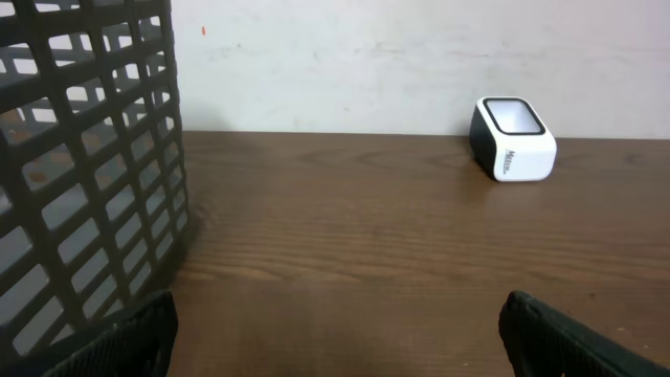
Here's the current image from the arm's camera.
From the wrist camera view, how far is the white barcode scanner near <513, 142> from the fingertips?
Around 43.7 centimetres to the white barcode scanner near <513, 142>.

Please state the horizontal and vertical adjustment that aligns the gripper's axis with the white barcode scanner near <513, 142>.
The alignment correction needed for the white barcode scanner near <513, 142> in the gripper's own frame is 23.4 centimetres to the right and 7.1 centimetres down.

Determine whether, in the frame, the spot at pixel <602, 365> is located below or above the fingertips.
The spot at pixel <602, 365> appears below the fingertips in the frame.

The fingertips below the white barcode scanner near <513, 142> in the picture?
Yes.

